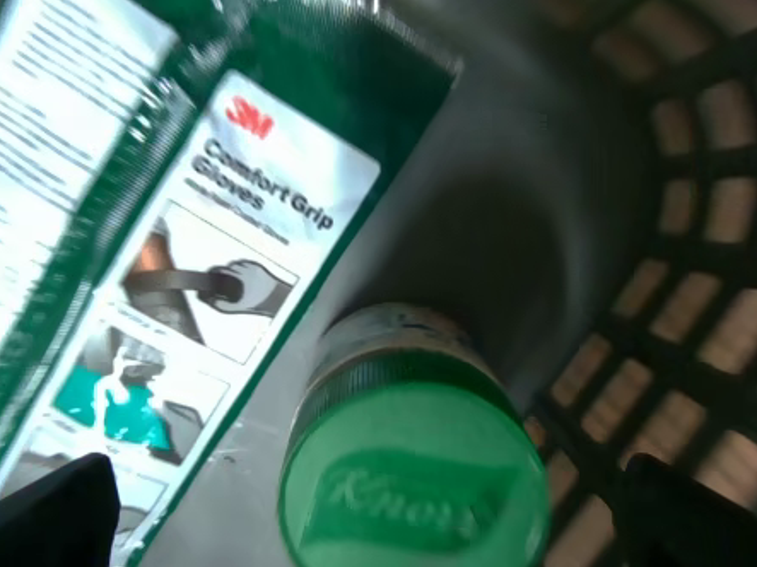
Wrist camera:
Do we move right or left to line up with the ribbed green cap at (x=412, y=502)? right
